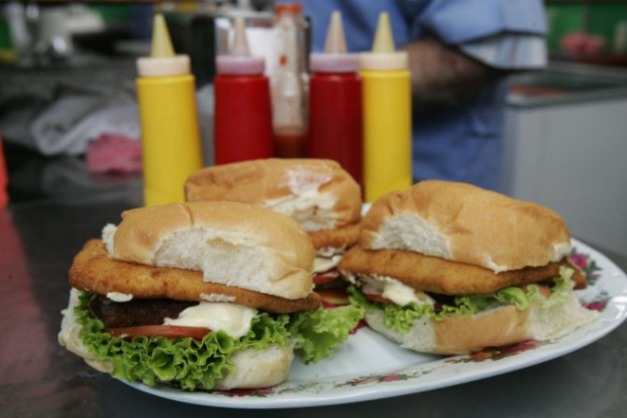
### How far apart are the bread roll near column 244, row 359 and the sandwich near column 201, row 299 in real space, point to point? Use cm. Just the number.
4.0

### Compare the sandwich near column 201, row 299 with the bread roll near column 244, row 359 and say which is bigger.
sandwich

### Give the true size of the green curly lettuce near column 213, row 346 along its longest axis. Use cm. Just the number.
14.0

### Looking at this photo, what's the depth of the sandwich near column 201, row 299? Use cm. Just the number.
53.9

